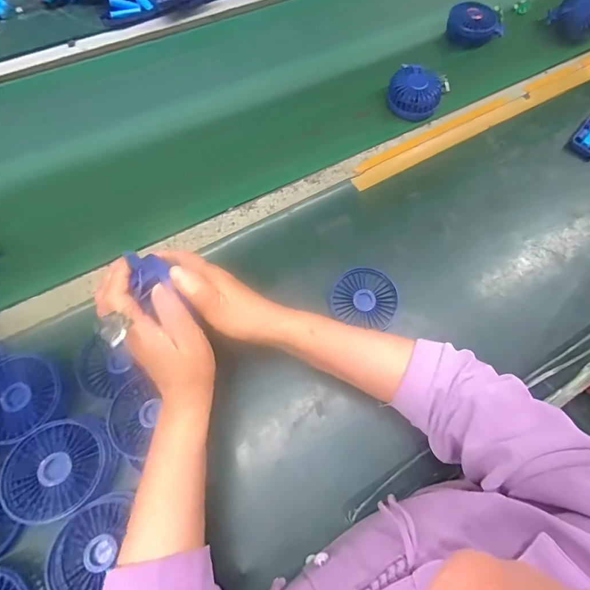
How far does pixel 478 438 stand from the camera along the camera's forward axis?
0.331m

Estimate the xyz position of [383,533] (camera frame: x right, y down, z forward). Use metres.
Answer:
(0.074, 0.186, 0.333)

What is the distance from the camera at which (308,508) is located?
0.447m

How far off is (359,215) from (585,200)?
0.344m

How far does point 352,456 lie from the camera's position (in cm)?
46.5

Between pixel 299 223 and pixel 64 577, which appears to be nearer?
pixel 64 577

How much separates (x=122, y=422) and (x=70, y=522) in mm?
93

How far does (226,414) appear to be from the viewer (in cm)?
47.0

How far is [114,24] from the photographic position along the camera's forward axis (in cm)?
68.3

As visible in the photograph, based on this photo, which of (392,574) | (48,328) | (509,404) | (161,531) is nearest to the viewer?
(392,574)

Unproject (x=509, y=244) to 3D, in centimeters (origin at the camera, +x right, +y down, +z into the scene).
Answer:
(30.5, -7.3, 52.6)

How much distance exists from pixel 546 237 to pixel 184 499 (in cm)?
54.3

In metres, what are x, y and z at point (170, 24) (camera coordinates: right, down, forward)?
(-0.213, -0.472, 0.675)

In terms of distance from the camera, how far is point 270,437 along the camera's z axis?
18.48 inches

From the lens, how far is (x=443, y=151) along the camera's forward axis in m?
0.549

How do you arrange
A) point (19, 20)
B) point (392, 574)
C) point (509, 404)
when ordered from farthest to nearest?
point (19, 20) → point (509, 404) → point (392, 574)

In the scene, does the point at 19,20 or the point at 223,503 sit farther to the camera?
the point at 19,20

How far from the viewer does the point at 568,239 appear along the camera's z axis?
52.6cm

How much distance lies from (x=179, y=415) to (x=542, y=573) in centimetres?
29.5

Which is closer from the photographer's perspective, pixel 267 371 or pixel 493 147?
pixel 267 371

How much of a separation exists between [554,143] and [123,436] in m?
0.712

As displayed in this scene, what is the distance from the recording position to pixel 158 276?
1.201ft

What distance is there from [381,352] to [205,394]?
17.3 centimetres
